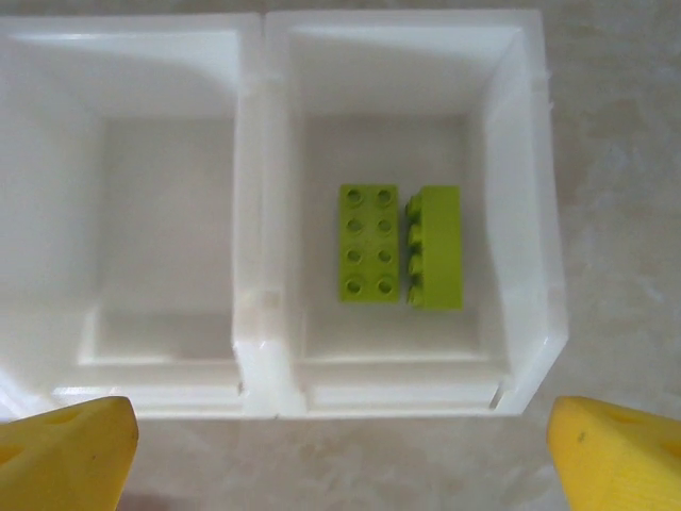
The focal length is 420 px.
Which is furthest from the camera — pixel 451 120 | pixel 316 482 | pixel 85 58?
pixel 451 120

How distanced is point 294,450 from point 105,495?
16.2 cm

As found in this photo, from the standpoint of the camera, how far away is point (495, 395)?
0.195 m

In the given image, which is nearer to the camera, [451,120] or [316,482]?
[316,482]

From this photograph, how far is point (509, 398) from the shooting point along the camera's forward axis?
19.4 centimetres

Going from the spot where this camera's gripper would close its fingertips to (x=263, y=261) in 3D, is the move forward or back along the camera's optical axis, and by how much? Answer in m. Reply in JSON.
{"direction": "forward", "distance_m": 0.073}

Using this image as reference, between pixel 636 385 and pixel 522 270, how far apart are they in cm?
12.8

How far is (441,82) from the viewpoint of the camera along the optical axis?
0.215 meters

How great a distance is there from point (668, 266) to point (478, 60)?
0.168 meters

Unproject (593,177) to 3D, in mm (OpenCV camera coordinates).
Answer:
(152, -50, 250)

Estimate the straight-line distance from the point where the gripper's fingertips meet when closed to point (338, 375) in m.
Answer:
0.107

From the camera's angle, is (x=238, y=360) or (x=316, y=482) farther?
(x=316, y=482)

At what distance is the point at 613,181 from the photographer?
25.0 centimetres

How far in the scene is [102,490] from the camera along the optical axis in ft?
0.269

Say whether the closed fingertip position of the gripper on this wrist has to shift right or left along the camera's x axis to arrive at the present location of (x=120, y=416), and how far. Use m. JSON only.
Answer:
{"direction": "left", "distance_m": 0.047}

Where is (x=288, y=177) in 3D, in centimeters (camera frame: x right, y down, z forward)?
(-2.2, -3.5, 17.8)

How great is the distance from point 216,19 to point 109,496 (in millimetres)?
179

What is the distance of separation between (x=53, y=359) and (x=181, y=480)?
94 millimetres

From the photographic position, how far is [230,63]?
0.646 feet

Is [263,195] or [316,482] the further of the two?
[316,482]

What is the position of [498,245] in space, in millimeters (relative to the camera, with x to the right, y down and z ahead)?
(76, -7, 200)

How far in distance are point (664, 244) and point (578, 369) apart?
0.091m

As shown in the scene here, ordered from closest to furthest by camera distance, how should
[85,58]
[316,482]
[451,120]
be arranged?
[85,58], [316,482], [451,120]

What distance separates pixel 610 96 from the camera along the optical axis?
257 millimetres

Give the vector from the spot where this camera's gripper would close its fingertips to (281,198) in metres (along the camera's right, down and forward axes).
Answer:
(-0.025, -0.060, 0.077)

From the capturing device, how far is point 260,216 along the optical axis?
0.553 ft

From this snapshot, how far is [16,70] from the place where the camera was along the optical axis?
18.7 cm
